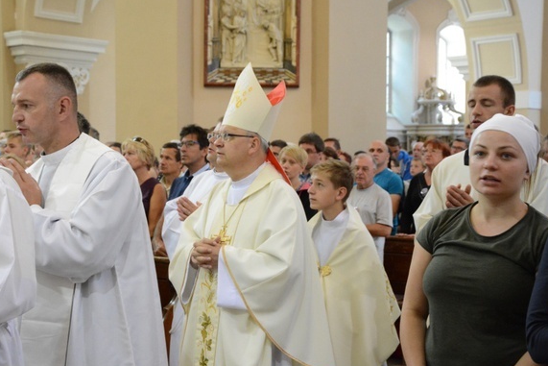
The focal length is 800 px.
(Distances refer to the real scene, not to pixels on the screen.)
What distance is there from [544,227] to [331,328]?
77.7 inches

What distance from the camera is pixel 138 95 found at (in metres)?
8.96

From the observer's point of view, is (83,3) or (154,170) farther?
(83,3)

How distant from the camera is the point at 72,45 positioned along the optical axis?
38.8 feet

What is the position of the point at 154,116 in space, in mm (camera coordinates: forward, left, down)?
(8888, 1336, -743)

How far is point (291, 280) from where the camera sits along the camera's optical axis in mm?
3430

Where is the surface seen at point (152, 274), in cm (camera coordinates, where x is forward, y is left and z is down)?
(319, 49, 37)

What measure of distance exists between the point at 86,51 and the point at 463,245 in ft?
33.5

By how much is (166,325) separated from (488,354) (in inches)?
109

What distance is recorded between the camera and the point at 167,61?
877cm

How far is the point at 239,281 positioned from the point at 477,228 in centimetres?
112

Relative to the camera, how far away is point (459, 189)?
3.49m

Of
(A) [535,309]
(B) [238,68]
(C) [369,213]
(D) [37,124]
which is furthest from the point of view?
(B) [238,68]

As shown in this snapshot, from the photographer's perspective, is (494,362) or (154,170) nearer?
(494,362)

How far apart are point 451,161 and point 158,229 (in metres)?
2.48

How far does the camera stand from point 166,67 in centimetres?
878

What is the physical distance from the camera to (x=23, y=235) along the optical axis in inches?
94.3

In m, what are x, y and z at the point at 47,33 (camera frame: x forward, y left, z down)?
(11.59, 3.33, -2.20)

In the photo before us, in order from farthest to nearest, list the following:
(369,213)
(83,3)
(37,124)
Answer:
(83,3)
(369,213)
(37,124)

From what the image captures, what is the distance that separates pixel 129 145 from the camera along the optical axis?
6.18 meters

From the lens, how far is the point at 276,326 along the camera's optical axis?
11.2 ft

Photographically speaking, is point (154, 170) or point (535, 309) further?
point (154, 170)

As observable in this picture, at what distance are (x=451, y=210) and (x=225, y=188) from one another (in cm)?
135
